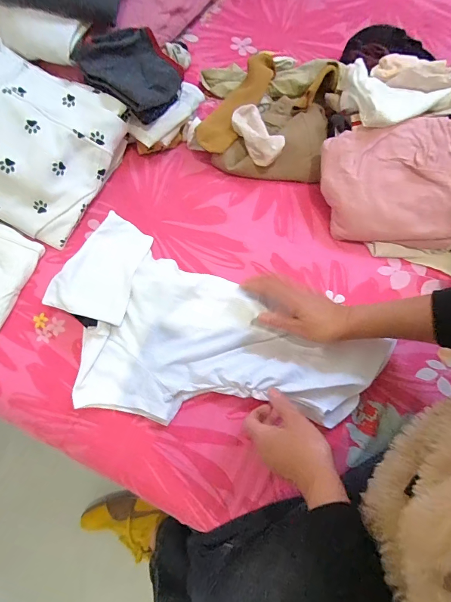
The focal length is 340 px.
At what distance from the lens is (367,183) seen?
1.759 feet

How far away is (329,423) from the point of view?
464 mm

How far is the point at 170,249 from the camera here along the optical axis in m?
0.57

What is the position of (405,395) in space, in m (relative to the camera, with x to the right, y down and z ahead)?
(0.256, 0.135, 0.485)

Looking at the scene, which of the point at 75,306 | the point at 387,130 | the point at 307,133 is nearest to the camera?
the point at 75,306

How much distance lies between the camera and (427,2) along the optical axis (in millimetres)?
813

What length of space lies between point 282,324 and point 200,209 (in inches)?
10.15

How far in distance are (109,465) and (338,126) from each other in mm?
663

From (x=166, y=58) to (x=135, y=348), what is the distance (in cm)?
48.4

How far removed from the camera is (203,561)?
0.43 meters

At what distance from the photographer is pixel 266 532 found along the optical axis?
16.76 inches

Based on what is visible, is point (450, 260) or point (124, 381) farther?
point (450, 260)

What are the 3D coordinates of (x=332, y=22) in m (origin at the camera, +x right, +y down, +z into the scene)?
(0.247, -0.640, 0.782)

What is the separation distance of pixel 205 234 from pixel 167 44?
16.33 inches

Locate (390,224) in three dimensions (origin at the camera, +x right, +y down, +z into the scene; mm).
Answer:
(264, -121, 544)

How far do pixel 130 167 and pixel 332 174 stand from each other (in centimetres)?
35.8

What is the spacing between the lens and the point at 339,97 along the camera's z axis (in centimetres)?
59.7

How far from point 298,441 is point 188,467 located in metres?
0.18

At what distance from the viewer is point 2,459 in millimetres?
926

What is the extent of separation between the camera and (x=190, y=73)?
70.8 centimetres

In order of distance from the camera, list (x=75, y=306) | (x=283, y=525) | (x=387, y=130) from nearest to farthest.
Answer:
(x=283, y=525) < (x=75, y=306) < (x=387, y=130)
